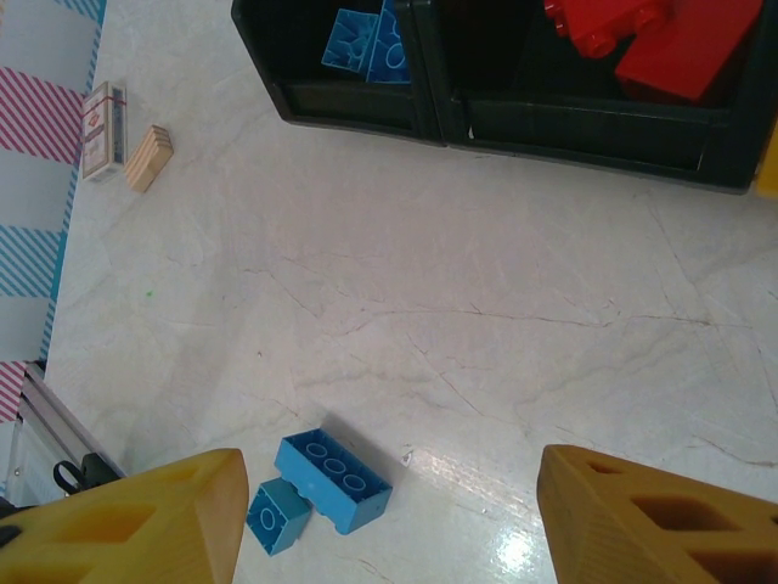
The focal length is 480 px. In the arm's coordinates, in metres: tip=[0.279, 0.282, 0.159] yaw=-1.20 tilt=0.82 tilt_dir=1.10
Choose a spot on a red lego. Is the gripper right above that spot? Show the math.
Red lego: pixel (687, 61)
Where the gripper would land: (580, 402)
Offset right in the image ≈ 0.051 m
Offset up in the image ≈ 0.121 m
Image right, in the arm's axes = (cos(yaw), sin(yaw)) = (cos(-1.20), sin(-1.20)) = (0.362, -0.932)
Image up, in the arm's axes = (-sin(yaw), cos(yaw)) = (0.932, 0.362)
Move = offset right × image right + offset up × image up = 0.051 × (0.362, -0.932) + 0.121 × (0.932, 0.362) = (0.131, -0.004) m
New position = tip + move = (0.279, 0.282) + (0.131, -0.004) = (0.410, 0.278) m
Length of the move = √(0.131² + (-0.004)²) = 0.131 m
Lined up (within 0.02 m)? 0.131 ≥ 0.02, so no
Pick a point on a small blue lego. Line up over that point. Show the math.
Small blue lego: pixel (280, 514)
Where the gripper would land: (580, 402)
Offset right in the image ≈ -0.175 m
Offset up in the image ≈ -0.076 m
Image right, in the arm's axes = (cos(yaw), sin(yaw)) = (cos(-1.20), sin(-1.20)) = (0.362, -0.932)
Image up, in the arm's axes = (-sin(yaw), cos(yaw)) = (0.932, 0.362)
Move = offset right × image right + offset up × image up = -0.175 × (0.362, -0.932) + (-0.076) × (0.932, 0.362) = (-0.134, 0.136) m
New position = tip + move = (0.279, 0.282) + (-0.134, 0.136) = (0.145, 0.418) m
Length of the move = √((-0.134)² + 0.136²) = 0.191 m
Lined up before moving (within 0.02 m)? 0.191 ≥ 0.02, so no
